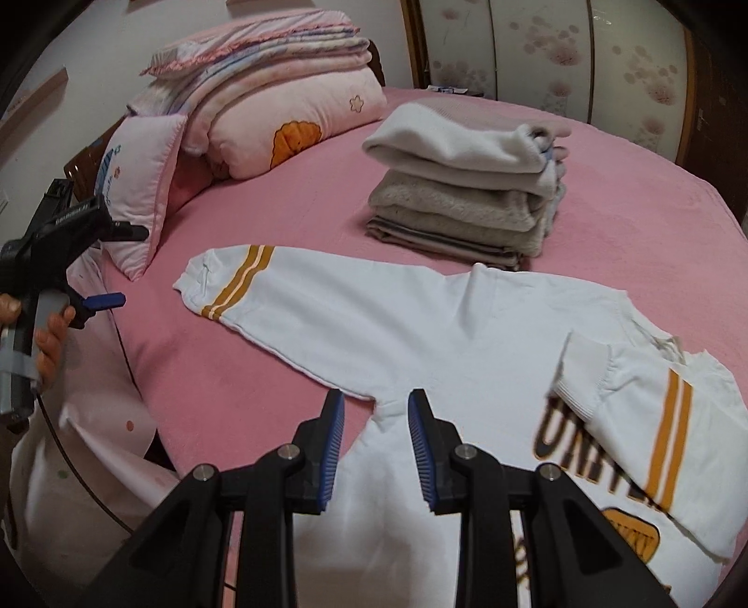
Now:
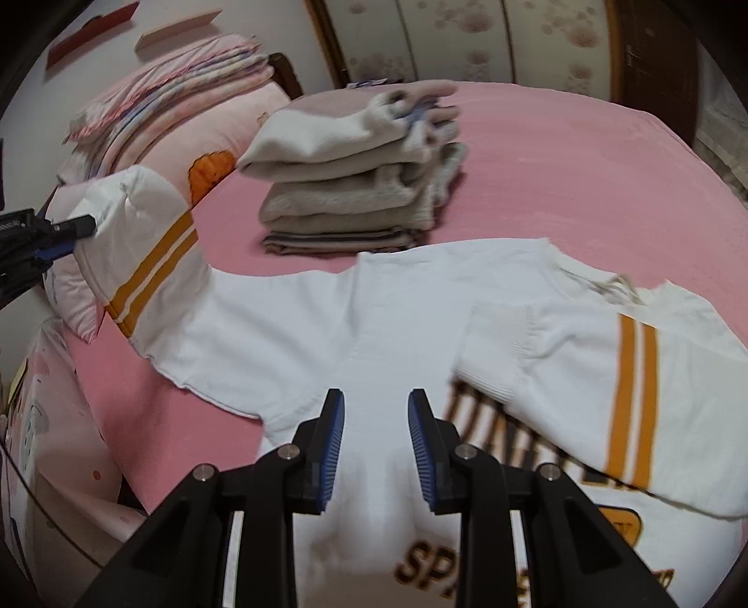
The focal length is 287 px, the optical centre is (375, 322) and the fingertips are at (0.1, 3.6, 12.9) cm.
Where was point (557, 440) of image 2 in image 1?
[617, 458]
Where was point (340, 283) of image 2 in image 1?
[449, 285]
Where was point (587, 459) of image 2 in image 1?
[635, 478]
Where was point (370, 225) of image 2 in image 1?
[484, 239]
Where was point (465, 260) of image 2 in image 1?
[562, 293]
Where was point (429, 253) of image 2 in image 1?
[534, 279]
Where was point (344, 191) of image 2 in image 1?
[472, 201]
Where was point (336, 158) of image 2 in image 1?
[472, 169]
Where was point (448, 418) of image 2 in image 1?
[542, 426]
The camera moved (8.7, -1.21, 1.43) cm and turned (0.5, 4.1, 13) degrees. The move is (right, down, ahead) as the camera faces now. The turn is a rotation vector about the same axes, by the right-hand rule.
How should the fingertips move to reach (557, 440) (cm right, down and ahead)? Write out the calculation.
Match in image 1: (617, 458)
Lens distortion: too large to triangulate
Estimated depth ≈ 15.0 cm
Right of the camera ≈ 12.0 cm
Down from the camera ≈ 7.8 cm
Offset = (right, down, depth) - fingertips = (12.0, 7.8, 15.0) - (0.1, 3.6, 12.9) = (11.9, 4.2, 2.1) cm
Would closing now pinch that exact spot? no
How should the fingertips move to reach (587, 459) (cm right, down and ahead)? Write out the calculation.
Match in image 1: (635, 478)
Lens distortion: too large to triangulate
Estimated depth ≈ 13.7 cm
Right of the camera ≈ 14.3 cm
Down from the camera ≈ 9.2 cm
Offset = (right, down, depth) - fingertips = (14.3, 9.2, 13.7) - (0.1, 3.6, 12.9) = (14.2, 5.6, 0.8) cm
Would closing now pinch that exact spot? no
